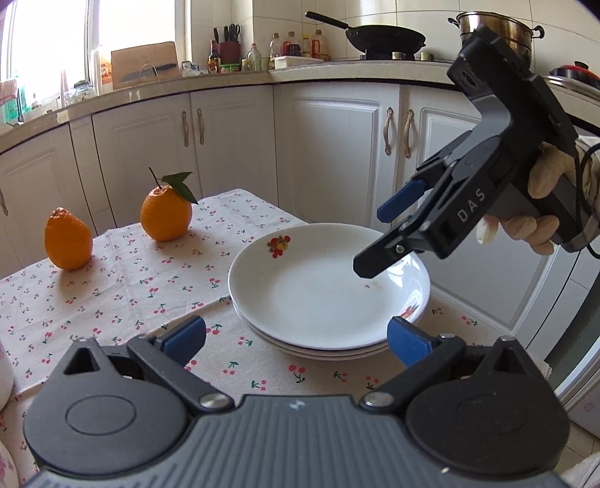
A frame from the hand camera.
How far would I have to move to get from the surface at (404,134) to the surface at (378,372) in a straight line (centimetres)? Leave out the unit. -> 70.2
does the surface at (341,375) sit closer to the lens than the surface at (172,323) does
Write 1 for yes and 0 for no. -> 1
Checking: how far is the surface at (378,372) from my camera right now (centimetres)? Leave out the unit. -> 20.5
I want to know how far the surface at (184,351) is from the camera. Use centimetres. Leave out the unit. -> 10.5
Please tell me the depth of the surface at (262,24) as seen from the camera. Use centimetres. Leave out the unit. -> 109.0
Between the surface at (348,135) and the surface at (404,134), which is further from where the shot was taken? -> surface at (348,135)
